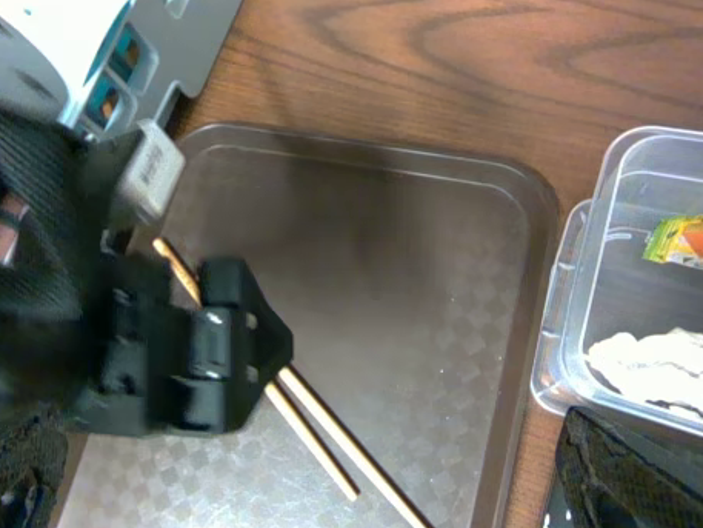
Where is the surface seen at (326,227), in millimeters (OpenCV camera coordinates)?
(-19, -27, 367)

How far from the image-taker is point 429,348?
1.086ft

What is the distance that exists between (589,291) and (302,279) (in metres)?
0.189

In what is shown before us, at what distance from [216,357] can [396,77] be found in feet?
0.966

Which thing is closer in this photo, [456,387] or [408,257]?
[456,387]

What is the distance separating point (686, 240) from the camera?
302 mm

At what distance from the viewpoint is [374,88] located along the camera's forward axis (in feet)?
1.295

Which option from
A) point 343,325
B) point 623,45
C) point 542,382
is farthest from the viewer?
point 623,45

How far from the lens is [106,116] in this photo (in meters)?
0.339

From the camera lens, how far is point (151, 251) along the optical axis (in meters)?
0.380

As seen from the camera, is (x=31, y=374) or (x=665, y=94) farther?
(x=665, y=94)

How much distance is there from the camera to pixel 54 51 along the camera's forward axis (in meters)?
0.308

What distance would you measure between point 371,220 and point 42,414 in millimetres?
290

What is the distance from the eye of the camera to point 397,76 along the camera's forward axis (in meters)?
0.395

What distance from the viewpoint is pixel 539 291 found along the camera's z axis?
1.077 ft

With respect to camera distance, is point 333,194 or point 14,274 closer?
point 14,274

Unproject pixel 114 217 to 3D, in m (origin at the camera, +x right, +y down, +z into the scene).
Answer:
(-0.096, -0.019, 0.193)

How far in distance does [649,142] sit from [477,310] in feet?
0.445

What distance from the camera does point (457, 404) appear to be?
0.319 metres

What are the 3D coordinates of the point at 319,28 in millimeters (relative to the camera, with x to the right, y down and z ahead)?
(-28, -199, 420)

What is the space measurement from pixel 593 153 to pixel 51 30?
0.369m

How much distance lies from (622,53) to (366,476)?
1.116 ft

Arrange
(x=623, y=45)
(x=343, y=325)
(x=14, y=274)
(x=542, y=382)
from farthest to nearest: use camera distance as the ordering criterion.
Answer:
(x=623, y=45)
(x=343, y=325)
(x=542, y=382)
(x=14, y=274)
